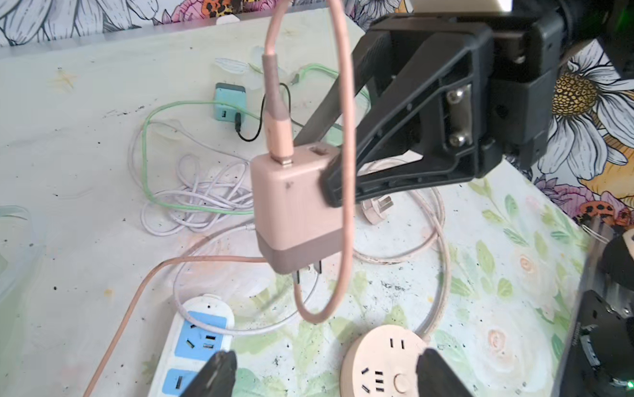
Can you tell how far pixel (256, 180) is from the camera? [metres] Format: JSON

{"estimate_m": 0.134}

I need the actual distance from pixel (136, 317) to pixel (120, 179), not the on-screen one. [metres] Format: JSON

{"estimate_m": 0.143}

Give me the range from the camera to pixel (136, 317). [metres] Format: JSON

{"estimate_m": 0.295}

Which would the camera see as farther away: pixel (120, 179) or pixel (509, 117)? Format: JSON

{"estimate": "pixel (120, 179)"}

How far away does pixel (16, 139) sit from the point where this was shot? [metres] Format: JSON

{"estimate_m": 0.344}

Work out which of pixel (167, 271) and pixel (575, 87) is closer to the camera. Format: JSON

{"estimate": "pixel (167, 271)"}

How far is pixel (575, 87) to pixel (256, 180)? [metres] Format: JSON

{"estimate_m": 0.697}

